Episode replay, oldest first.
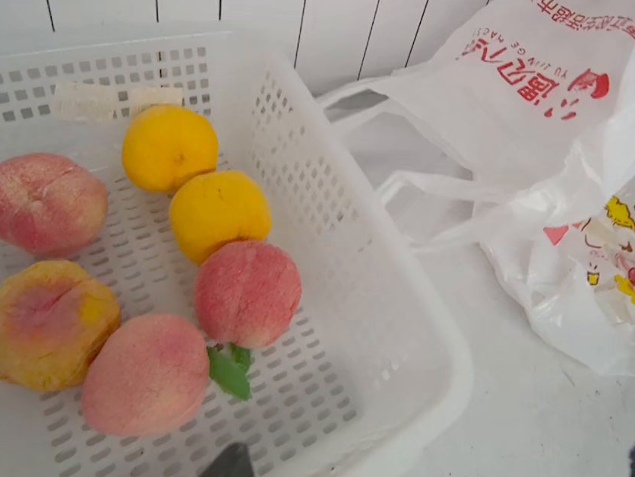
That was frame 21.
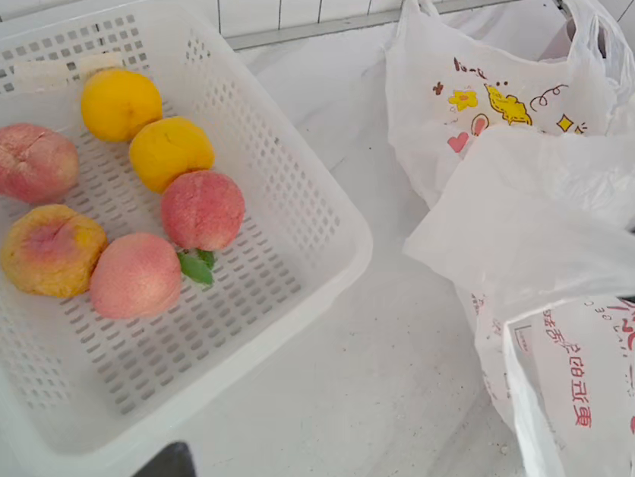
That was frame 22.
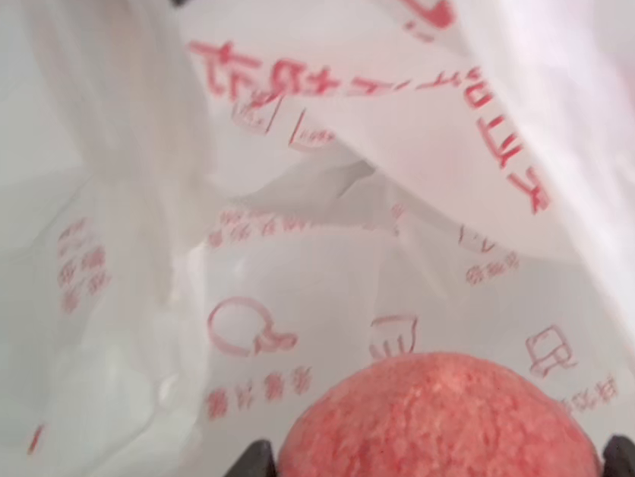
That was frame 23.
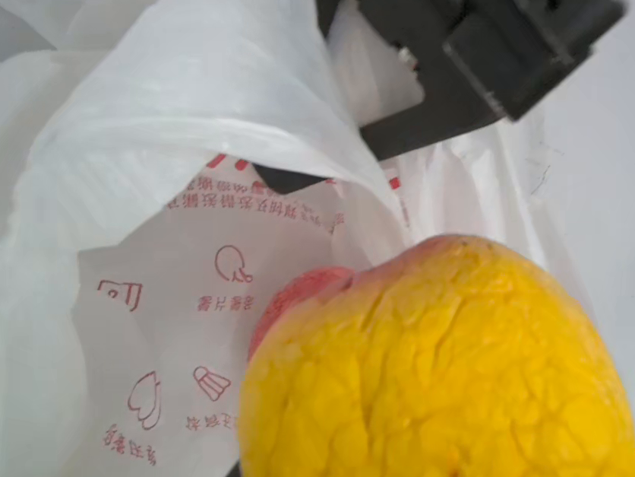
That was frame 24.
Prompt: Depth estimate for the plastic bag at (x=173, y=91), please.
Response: 11.0cm

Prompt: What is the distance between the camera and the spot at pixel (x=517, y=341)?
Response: 7.2cm

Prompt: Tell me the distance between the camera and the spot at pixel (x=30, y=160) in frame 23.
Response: 23.7cm

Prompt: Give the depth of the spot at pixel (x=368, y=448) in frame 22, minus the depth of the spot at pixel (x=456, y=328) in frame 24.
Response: 40.2cm

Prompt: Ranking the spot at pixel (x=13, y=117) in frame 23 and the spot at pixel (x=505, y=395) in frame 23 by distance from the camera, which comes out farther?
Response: The spot at pixel (x=13, y=117) in frame 23

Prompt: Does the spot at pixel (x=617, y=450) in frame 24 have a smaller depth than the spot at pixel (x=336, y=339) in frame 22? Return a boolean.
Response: True

